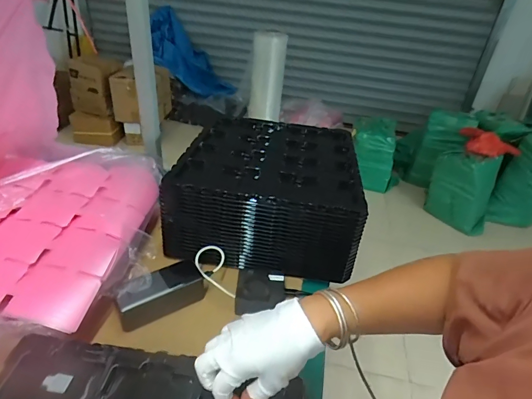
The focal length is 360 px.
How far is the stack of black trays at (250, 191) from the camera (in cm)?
75.9
